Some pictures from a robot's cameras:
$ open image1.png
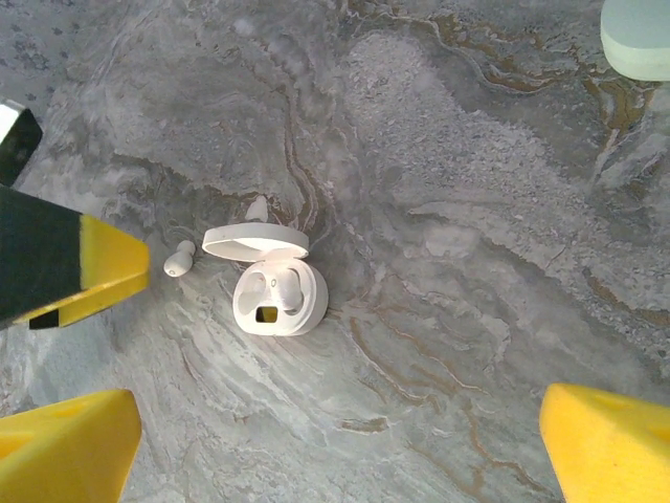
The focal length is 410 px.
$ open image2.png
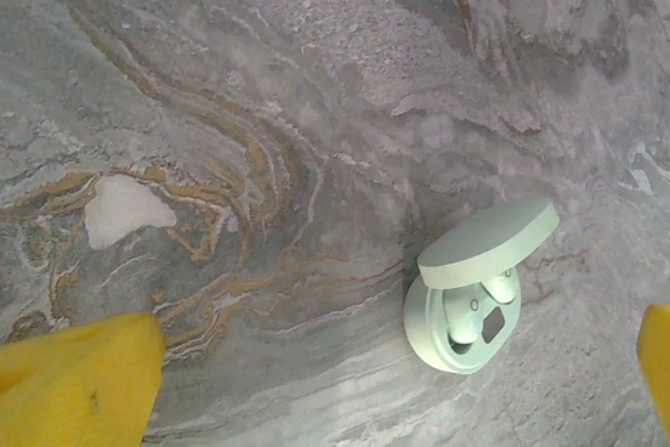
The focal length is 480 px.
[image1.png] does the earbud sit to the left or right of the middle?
Left
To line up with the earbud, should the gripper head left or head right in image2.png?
Right
